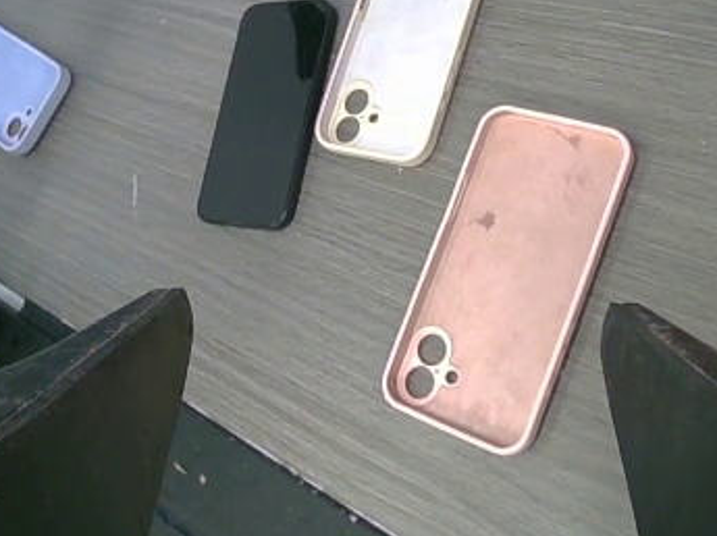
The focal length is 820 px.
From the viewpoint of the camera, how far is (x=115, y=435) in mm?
118

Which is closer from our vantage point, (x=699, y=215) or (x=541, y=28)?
(x=699, y=215)

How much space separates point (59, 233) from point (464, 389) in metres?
0.33

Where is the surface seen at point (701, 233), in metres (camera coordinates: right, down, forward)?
(0.156, -0.016, 0.361)

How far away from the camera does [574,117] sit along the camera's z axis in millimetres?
405

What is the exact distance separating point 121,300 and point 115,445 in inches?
17.07

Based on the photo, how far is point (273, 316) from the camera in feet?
1.55

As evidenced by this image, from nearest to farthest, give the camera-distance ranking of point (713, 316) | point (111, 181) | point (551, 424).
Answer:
point (713, 316)
point (551, 424)
point (111, 181)

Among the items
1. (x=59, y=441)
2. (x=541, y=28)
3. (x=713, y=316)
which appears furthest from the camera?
(x=541, y=28)

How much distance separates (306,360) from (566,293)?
15.0cm

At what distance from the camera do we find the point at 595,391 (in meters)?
0.37

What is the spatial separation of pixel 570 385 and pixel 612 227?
7.7 cm

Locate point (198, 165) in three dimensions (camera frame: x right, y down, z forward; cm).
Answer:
(-10.2, -6.7, 52.8)

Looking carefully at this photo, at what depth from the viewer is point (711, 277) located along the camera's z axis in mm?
355

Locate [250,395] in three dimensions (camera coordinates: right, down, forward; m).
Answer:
(-0.060, 0.071, 0.468)

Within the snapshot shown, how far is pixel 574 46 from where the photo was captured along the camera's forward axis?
16.25 inches

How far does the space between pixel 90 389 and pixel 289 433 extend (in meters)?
0.35

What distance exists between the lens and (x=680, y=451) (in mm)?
107

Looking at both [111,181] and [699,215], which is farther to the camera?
[111,181]

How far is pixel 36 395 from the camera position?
0.10 m

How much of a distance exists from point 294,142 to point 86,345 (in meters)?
0.38

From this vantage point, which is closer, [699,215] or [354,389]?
[699,215]

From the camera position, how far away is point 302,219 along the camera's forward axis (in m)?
0.48
